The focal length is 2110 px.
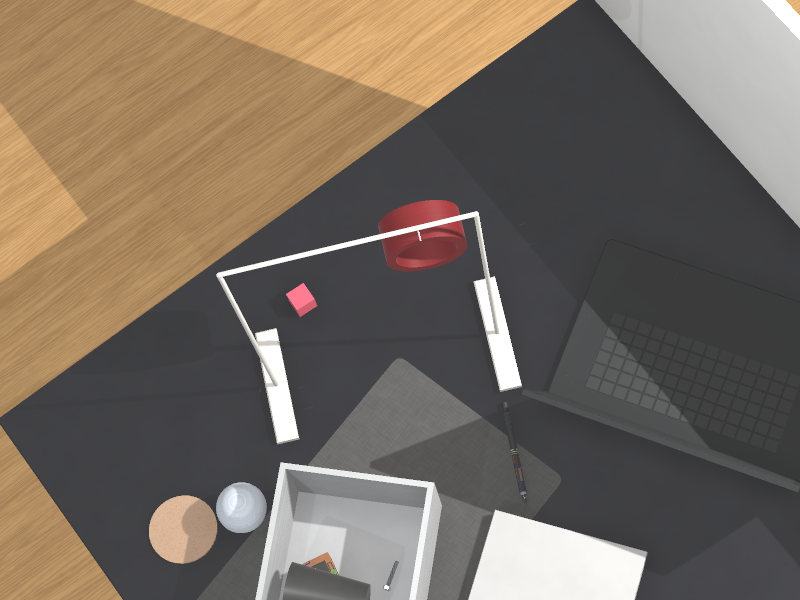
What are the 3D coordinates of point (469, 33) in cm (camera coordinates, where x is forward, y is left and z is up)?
(379.4, -12.5, 47.9)

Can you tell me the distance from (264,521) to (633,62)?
827 mm

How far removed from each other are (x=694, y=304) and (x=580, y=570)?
0.396 m

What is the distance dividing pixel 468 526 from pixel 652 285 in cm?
41.1

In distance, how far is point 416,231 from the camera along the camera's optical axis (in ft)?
8.162

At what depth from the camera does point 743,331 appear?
2.814m

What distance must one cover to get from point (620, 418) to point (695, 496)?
0.480 feet

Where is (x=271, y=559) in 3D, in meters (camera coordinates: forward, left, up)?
(2.680, 0.163, -0.330)

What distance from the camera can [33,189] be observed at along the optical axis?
3777 mm

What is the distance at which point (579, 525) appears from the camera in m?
2.760

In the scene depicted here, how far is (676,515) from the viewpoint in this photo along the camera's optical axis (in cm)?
275.2

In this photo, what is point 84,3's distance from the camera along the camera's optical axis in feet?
12.774

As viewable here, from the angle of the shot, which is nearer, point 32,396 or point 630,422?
point 630,422

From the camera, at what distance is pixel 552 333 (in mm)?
2852

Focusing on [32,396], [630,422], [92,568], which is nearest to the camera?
[630,422]

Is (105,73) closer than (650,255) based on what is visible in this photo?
No

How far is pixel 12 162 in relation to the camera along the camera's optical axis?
12.464 feet
